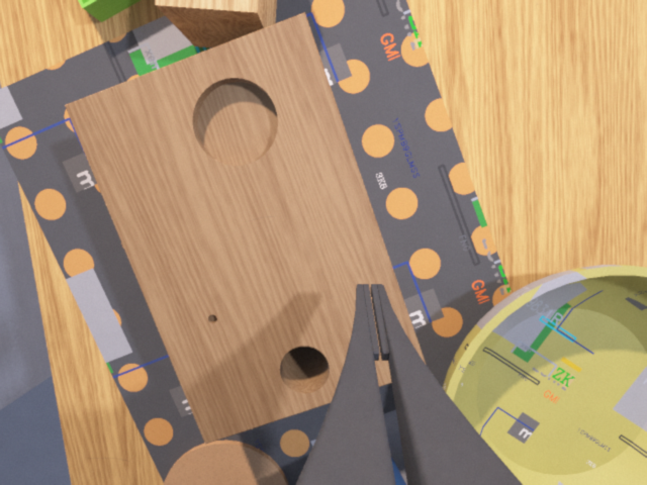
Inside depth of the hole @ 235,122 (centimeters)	0.8 centimetres
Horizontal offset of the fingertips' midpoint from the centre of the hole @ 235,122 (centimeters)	9.4 centimetres
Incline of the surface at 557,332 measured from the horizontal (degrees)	0°
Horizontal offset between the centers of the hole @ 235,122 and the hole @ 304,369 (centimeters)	12.8 centimetres
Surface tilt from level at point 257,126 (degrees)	0°
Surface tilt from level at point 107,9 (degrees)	90°
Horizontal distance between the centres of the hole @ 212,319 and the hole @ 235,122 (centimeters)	9.8 centimetres
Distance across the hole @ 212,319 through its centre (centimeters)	0.5 centimetres
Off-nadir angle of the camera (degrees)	7°
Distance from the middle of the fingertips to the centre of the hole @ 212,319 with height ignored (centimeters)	8.0 centimetres
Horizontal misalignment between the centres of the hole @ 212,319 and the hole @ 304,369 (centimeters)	5.4 centimetres
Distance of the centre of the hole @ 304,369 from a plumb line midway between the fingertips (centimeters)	6.0 centimetres
